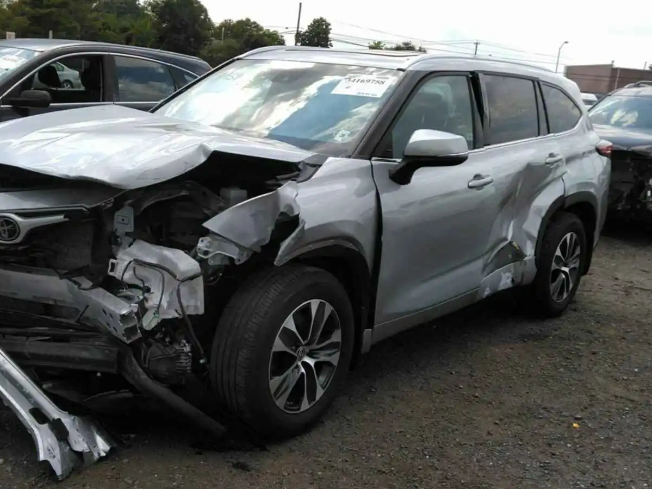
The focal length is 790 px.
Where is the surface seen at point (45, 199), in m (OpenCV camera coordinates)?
(-1.17, -0.19, 3.21)

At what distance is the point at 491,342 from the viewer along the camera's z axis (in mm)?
5291

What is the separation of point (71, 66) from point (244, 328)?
4.57 meters

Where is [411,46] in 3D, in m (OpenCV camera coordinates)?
(0.72, -1.66, 6.69)

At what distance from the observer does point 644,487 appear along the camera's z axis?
3552 mm

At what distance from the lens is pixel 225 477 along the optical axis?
10.6 ft

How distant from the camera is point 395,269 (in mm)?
4044

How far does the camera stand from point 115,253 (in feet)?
10.6

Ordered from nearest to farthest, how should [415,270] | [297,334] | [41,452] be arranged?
[41,452], [297,334], [415,270]

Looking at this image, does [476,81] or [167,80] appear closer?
[476,81]

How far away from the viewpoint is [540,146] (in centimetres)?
530

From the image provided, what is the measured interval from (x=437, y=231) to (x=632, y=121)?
6506mm

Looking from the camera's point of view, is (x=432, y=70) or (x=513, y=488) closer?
(x=513, y=488)

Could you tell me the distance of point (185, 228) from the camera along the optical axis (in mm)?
3403

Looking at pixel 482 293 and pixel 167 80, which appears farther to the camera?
pixel 167 80

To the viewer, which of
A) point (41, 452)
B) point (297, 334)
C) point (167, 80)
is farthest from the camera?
point (167, 80)

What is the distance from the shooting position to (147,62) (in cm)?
739

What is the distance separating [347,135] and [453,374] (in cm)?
162

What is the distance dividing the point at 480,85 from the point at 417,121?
2.73 ft

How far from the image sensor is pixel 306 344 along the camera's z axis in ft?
11.6

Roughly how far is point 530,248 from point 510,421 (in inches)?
58.6

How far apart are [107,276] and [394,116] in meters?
1.73

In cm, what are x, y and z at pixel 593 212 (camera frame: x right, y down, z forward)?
(199, -24, 599)
